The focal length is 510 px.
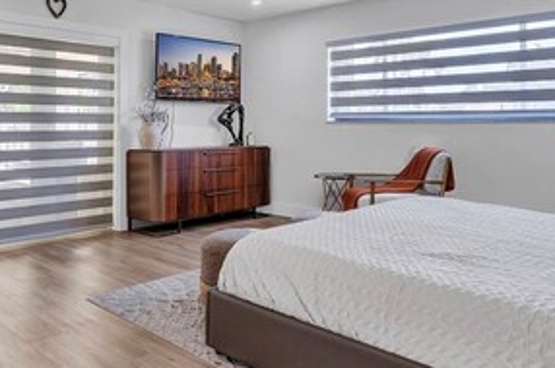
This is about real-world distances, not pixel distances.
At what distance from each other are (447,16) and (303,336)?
12.5 ft

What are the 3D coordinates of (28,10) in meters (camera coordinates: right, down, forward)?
(-2.25, -1.56, 4.15)

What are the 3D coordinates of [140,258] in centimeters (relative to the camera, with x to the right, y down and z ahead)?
(-115, 60, 419)

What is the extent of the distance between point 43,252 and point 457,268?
3440 mm

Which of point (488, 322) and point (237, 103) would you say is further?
point (237, 103)

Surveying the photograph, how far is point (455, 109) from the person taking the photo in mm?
5044

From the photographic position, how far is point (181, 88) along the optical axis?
562cm

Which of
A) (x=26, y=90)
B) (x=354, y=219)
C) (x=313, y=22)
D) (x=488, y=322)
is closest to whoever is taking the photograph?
(x=488, y=322)

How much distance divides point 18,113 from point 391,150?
3.64 metres

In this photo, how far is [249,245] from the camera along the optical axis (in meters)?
2.44

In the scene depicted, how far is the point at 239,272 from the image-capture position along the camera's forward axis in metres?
2.42

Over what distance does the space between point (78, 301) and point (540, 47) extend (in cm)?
415

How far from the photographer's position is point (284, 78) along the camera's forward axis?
6137 mm

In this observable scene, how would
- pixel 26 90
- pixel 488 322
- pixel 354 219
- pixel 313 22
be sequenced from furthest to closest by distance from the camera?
pixel 313 22
pixel 26 90
pixel 354 219
pixel 488 322

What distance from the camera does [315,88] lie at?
5.88 meters

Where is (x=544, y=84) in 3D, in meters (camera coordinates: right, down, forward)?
(2.17, -0.88, 4.61)

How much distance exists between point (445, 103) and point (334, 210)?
1.54 meters

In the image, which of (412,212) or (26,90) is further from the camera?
(26,90)

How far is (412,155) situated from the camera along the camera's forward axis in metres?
5.03

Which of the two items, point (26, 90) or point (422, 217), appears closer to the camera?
point (422, 217)

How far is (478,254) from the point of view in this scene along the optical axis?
2278 millimetres

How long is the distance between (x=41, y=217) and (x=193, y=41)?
2562mm

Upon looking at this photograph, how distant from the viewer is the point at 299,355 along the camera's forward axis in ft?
7.26
